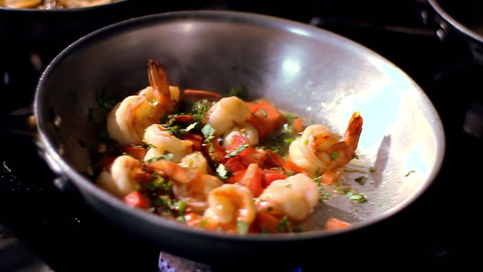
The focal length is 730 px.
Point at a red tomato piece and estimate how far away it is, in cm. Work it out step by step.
Pixel: (253, 179)
Edges: (251, 164), (256, 196)
Apparent span = sqrt((256 - 251)^2 + (196 - 164)^2) = 32 px
Actual span ≈ 2.0 cm
Depth = focal length * actual span / apparent span = 730 * 2.0 / 32 = 45.6 cm
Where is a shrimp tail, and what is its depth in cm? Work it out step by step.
Pixel: (160, 84)
Edges: (151, 59), (168, 112)
Apparent span = sqrt((168 - 151)^2 + (112 - 59)^2) = 56 px
Actual span ≈ 3.7 cm
Depth = focal length * actual span / apparent span = 730 * 3.7 / 56 = 48.2 cm
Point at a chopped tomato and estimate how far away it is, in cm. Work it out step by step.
Pixel: (265, 118)
Edges: (256, 103), (273, 131)
Apparent span = sqrt((273 - 256)^2 + (131 - 103)^2) = 33 px
Actual span ≈ 2.3 cm
Depth = focal length * actual span / apparent span = 730 * 2.3 / 33 = 50.9 cm
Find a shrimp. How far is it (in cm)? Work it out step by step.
Pixel: (141, 107)
Edges: (116, 140), (166, 75)
Apparent span = sqrt((166 - 116)^2 + (140 - 75)^2) = 82 px
Actual span ≈ 5.4 cm
Depth = focal length * actual span / apparent span = 730 * 5.4 / 82 = 48.1 cm
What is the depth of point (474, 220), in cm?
51.2
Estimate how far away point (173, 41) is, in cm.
53.7
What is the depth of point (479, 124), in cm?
59.2
